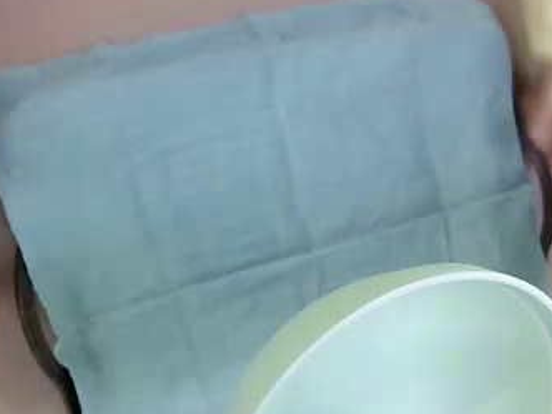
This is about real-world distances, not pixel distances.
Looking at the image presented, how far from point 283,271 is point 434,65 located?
208mm

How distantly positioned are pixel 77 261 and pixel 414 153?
0.890 ft

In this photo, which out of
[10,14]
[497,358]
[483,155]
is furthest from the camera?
[483,155]

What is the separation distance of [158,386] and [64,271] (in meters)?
0.105

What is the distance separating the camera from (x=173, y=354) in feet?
1.337

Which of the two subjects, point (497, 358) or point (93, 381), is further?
point (93, 381)

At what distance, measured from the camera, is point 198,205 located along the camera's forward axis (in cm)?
41.5

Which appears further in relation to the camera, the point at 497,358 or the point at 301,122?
the point at 301,122

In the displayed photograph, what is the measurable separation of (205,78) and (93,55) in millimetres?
79

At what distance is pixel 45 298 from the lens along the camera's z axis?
0.382 metres

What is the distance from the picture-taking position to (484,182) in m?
0.494

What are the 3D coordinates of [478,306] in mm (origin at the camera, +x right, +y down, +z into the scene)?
(64, 30, 181)

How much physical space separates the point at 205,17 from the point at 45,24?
115mm

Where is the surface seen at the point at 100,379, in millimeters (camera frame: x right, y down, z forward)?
(-120, 119, 391)

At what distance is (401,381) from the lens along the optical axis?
0.609ft

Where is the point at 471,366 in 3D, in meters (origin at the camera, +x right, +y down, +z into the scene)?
(0.066, 0.051, 0.188)

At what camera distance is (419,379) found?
0.614 feet

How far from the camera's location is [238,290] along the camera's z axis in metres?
0.418

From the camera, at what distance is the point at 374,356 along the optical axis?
18.1cm

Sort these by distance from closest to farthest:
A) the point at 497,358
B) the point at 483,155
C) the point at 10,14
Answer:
1. the point at 497,358
2. the point at 10,14
3. the point at 483,155

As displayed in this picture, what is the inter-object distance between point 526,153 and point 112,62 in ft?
1.183

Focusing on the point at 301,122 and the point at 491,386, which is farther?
the point at 301,122

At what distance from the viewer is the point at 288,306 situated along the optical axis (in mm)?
429
